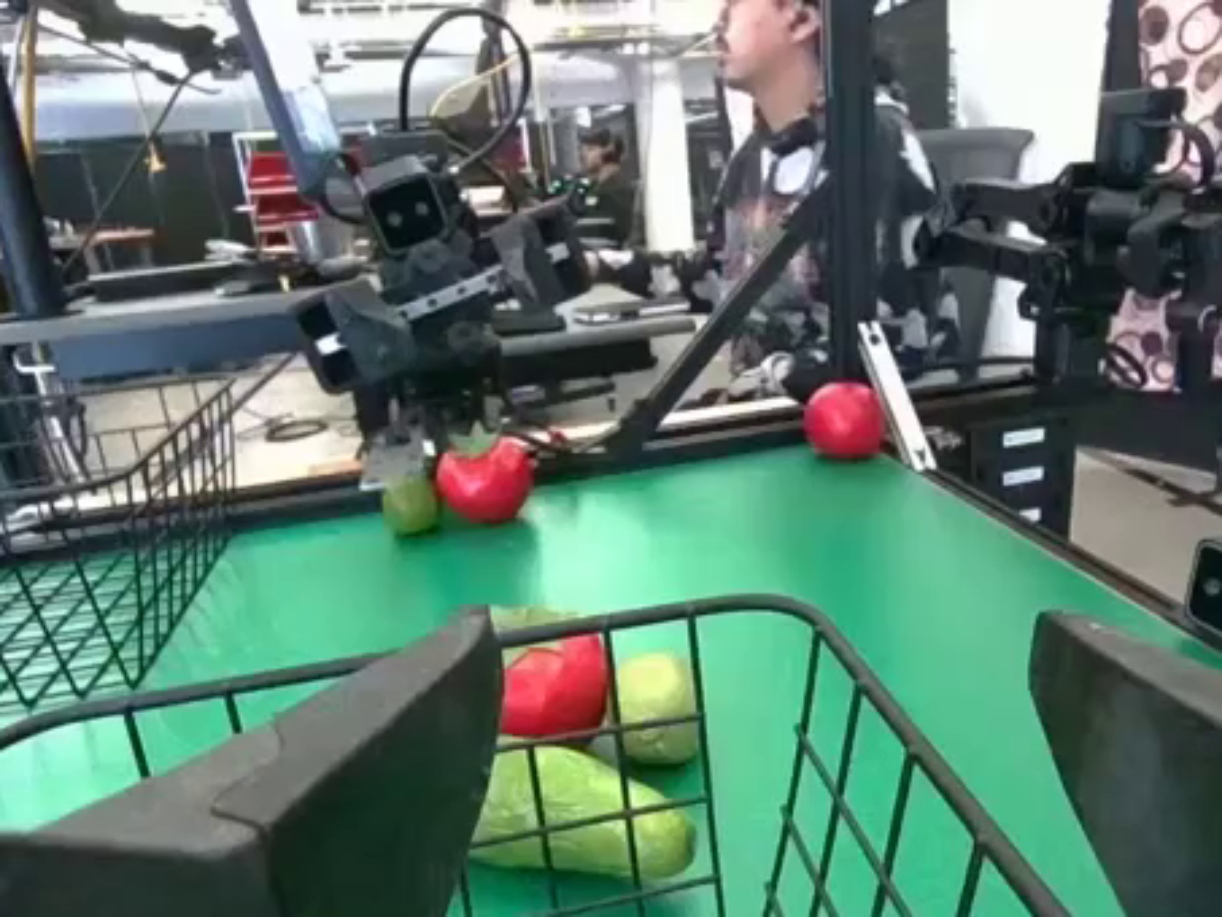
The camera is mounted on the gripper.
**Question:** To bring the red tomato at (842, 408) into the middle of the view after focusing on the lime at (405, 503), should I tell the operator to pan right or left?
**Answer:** right

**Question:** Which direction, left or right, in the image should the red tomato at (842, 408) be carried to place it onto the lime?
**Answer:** left

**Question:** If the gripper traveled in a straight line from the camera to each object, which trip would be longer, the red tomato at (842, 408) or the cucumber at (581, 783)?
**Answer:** the red tomato

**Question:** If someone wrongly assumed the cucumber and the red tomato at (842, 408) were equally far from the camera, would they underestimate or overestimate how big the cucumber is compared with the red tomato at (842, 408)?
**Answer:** overestimate

